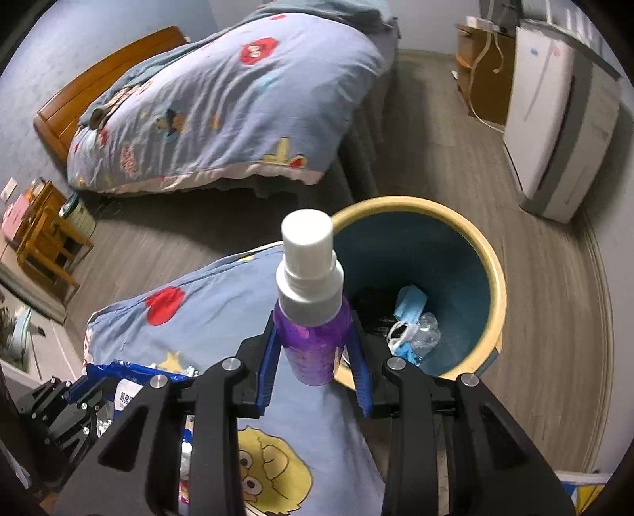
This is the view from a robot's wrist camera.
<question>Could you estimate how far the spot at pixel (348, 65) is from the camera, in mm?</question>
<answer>Looks like 252 mm.</answer>
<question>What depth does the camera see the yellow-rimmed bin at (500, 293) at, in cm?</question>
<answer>About 21.9 cm from the camera.</answer>
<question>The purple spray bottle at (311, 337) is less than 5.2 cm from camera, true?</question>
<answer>No</answer>
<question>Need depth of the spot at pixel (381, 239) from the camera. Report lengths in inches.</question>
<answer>About 14.5 in from the camera.</answer>
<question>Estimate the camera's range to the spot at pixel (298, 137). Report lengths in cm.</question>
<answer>Maybe 28.0 cm.</answer>
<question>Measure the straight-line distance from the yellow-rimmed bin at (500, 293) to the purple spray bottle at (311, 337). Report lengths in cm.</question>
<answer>They're about 25.0 cm apart.</answer>
